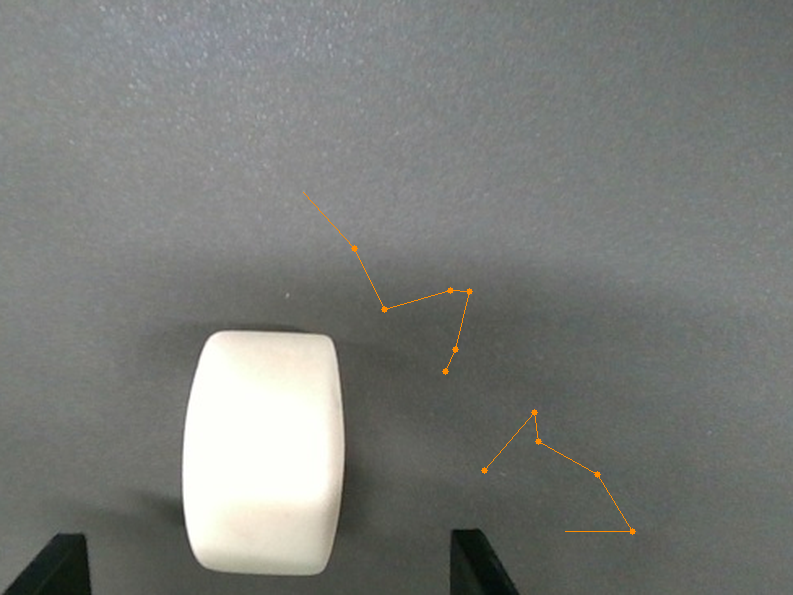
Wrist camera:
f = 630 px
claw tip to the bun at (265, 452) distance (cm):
5
